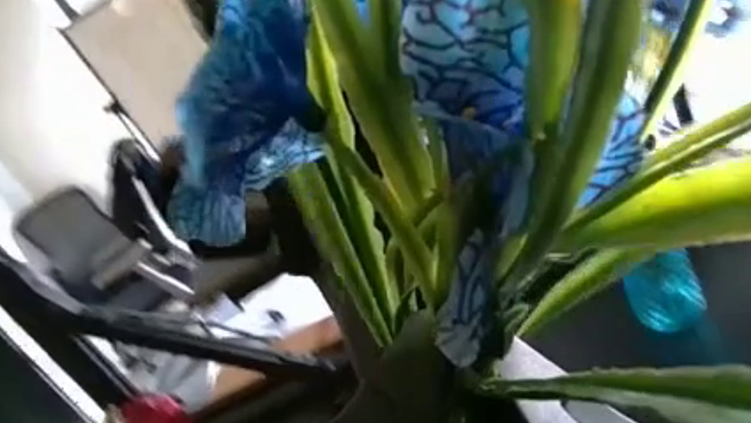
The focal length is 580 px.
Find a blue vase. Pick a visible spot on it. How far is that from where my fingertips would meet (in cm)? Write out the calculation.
Where the fingertips would meet: at (468, 338), depth: about 10.9 cm
Blue vase: at (661, 282), depth: about 48.3 cm
Ahead = object depth - fingertip depth = 48.3 - 10.9 = 37.4 cm
Right of the fingertips: about 20.0 cm
Down from the fingertips: about 1.7 cm
Straight-line distance = sqrt(ahead^2 + right^2 + down^2) = sqrt(37.4^2 + 20.0^2 + 1.7^2) = 42.4 cm
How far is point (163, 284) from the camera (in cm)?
249.1
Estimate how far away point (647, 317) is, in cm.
49.5
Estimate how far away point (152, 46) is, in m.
2.863
